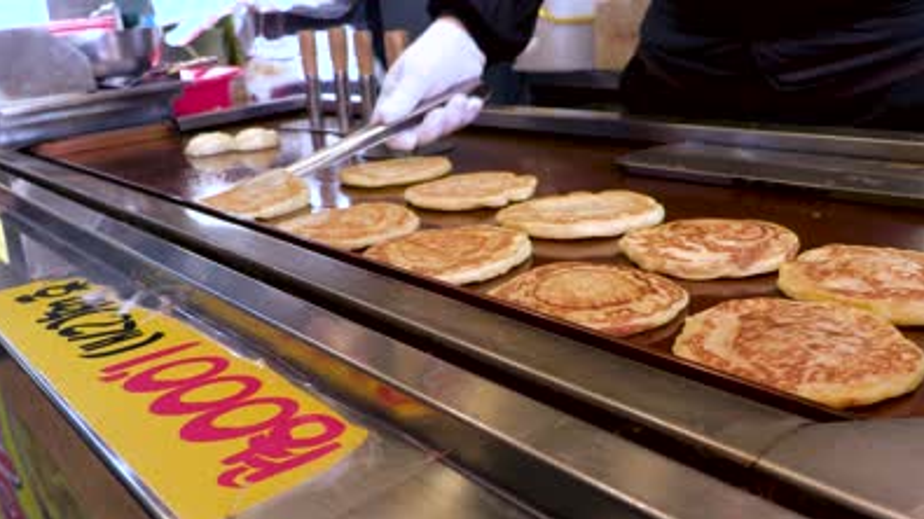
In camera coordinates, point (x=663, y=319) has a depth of 576 mm.
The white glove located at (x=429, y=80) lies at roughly 948 mm from the camera.
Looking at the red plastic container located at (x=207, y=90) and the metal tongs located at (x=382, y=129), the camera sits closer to the metal tongs.
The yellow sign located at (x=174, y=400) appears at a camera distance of 520 mm.
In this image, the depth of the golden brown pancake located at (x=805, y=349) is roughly 529 mm.
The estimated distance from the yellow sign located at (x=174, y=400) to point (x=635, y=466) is 211 mm.
